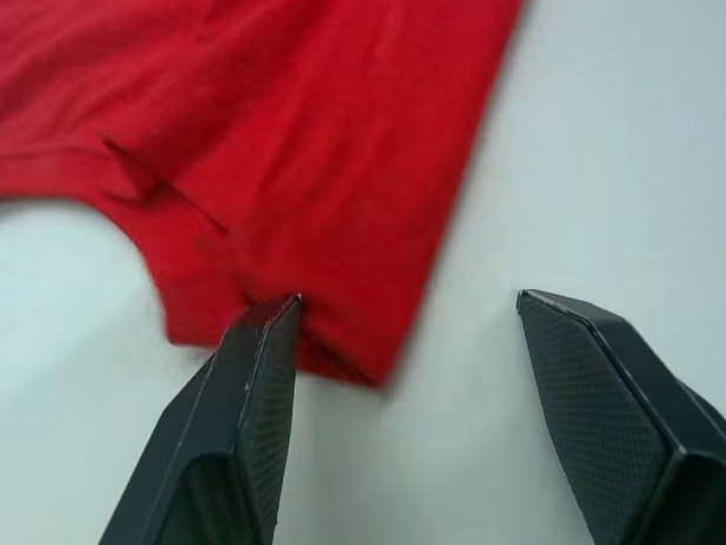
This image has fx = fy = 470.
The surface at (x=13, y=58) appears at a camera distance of 6 inches.
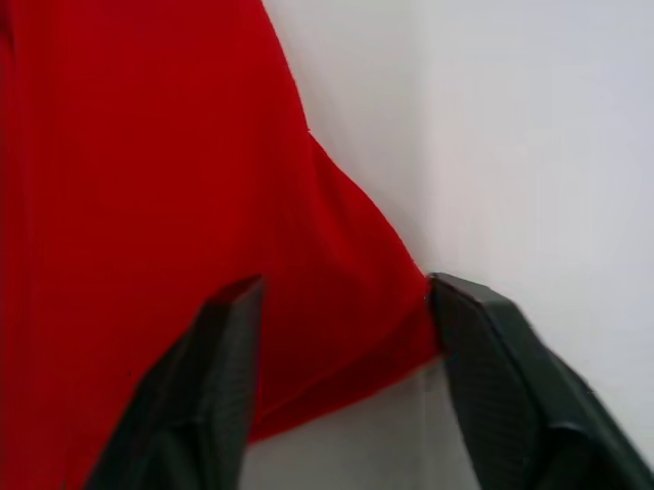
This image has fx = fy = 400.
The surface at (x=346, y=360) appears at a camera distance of 4 inches.
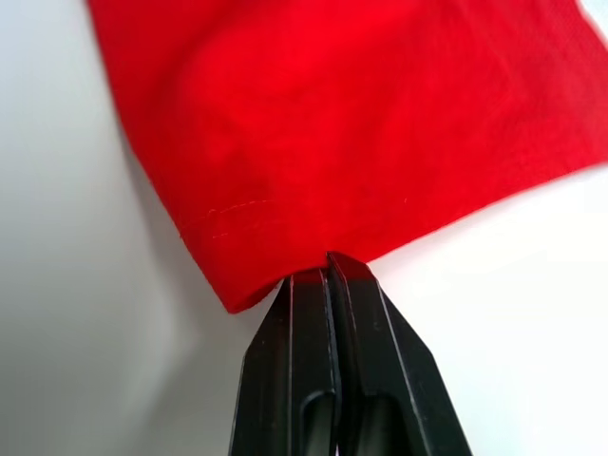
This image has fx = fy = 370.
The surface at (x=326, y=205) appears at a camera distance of 4 inches.
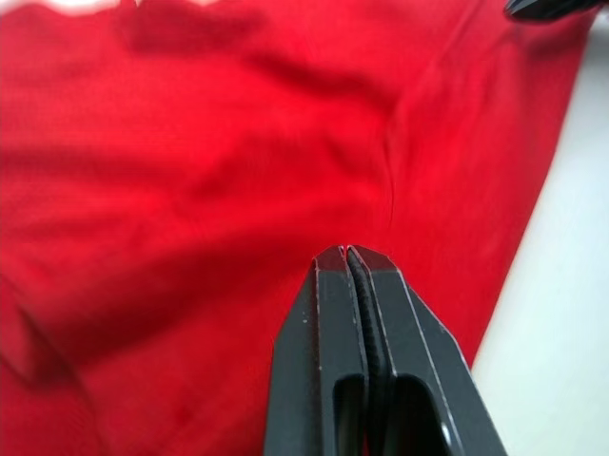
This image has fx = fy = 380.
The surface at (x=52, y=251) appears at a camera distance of 6 inches.
